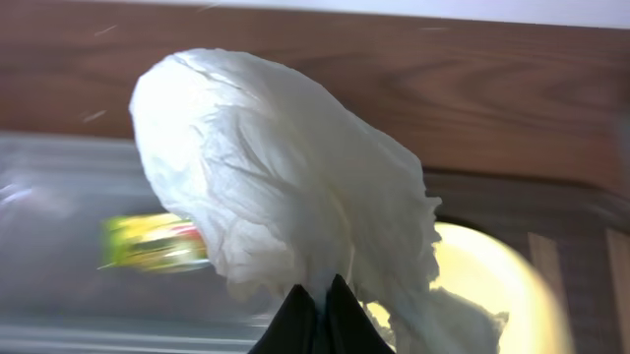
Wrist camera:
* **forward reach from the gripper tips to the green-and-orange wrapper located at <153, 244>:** 16.0 centimetres
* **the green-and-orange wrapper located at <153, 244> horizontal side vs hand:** left
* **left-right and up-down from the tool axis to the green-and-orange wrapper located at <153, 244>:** 14.8 centimetres left, then 10.8 centimetres down
